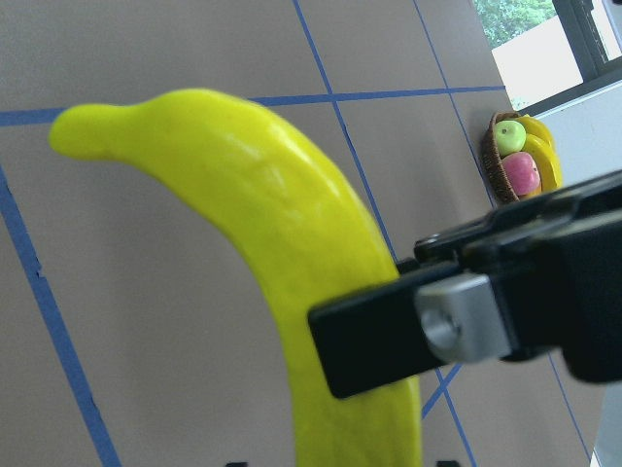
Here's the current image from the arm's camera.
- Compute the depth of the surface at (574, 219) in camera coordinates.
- The depth is 101 mm.
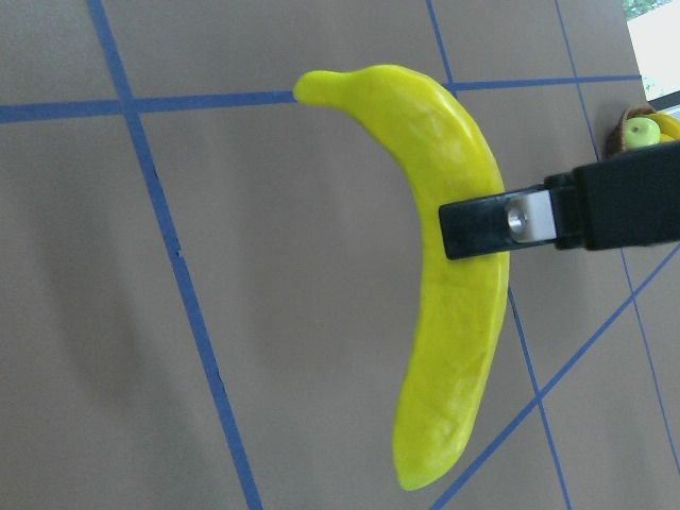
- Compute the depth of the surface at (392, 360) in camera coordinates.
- The depth is 451 mm.
